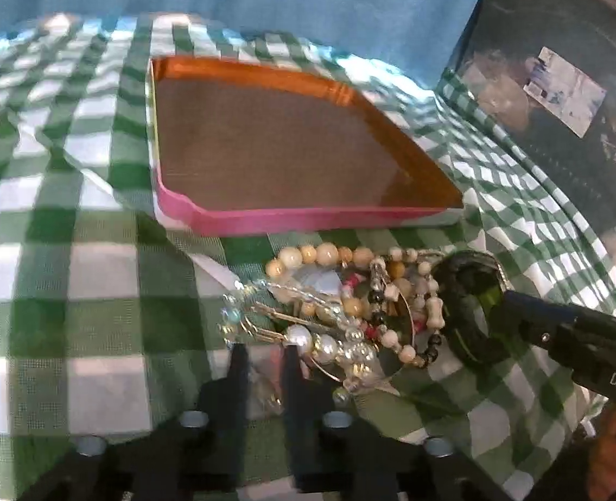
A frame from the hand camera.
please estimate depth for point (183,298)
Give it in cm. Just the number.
13.8
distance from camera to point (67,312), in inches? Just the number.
4.3
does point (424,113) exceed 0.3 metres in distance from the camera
Yes
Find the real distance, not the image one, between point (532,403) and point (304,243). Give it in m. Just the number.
0.192
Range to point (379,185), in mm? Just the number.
274
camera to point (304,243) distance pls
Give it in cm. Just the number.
18.9
